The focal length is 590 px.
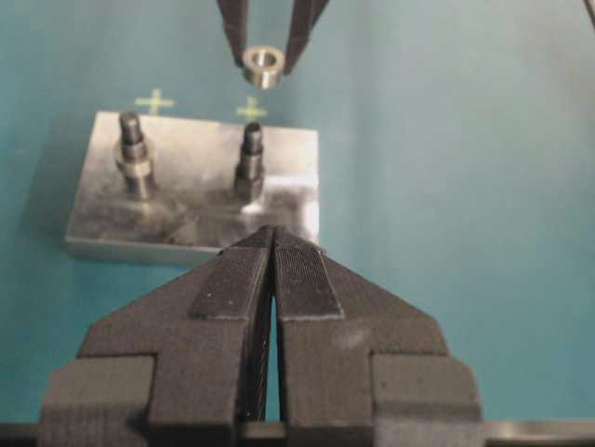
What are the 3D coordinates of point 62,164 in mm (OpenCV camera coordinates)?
(-150, -37, 396)

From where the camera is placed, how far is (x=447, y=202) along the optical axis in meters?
0.41

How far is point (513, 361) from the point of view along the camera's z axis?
35.3cm

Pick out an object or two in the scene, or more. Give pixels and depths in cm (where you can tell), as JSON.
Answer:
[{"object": "metal base plate", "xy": [196, 219], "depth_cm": 35.6}, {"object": "teal counter", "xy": [446, 186], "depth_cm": 42.0}, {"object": "washer", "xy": [251, 76]}]

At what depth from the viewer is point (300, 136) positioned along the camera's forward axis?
0.40 m

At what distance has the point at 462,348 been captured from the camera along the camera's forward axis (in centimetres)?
35.4

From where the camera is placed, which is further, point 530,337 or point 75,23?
point 75,23

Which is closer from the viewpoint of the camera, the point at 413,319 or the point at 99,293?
the point at 413,319

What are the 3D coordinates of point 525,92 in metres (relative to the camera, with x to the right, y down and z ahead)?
(0.196, -0.104, 0.484)

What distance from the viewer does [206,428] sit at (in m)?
0.07

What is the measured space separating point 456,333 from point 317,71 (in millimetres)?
232

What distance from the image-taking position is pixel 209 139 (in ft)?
1.28

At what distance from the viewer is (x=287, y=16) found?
0.50 metres

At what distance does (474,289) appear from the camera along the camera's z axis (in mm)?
377

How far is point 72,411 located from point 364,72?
0.43 m

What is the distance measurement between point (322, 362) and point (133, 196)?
0.979 feet

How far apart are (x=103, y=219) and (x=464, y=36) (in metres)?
0.35

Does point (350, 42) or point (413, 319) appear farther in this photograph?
point (350, 42)
